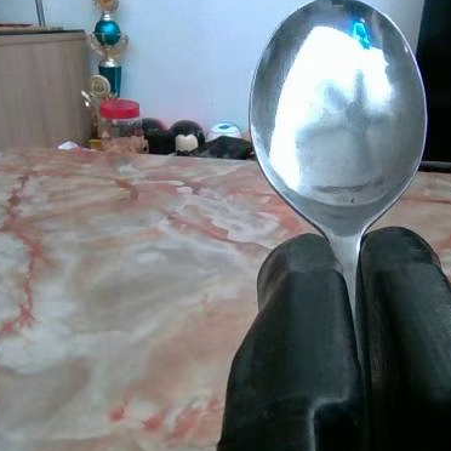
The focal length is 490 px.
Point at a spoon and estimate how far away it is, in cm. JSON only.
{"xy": [337, 108], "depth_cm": 11.2}
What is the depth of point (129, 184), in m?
0.681
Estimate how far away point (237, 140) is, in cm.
119.1
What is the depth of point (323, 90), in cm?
11.2
